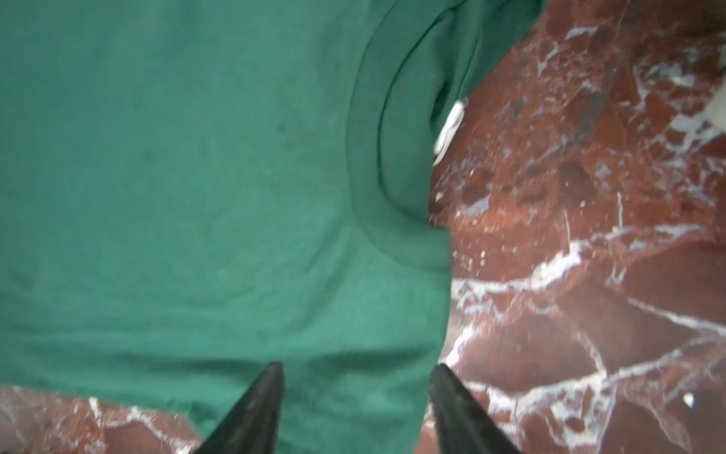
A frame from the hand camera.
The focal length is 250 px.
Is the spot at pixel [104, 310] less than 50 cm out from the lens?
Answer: Yes.
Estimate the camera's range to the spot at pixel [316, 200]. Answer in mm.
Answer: Approx. 188 mm.
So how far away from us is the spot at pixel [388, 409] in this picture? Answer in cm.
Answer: Approx. 18.4 cm.
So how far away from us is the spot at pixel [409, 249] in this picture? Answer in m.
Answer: Approx. 0.180 m.
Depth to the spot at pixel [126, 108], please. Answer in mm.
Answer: Approx. 206 mm.
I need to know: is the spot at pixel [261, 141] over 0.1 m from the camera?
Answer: Yes.
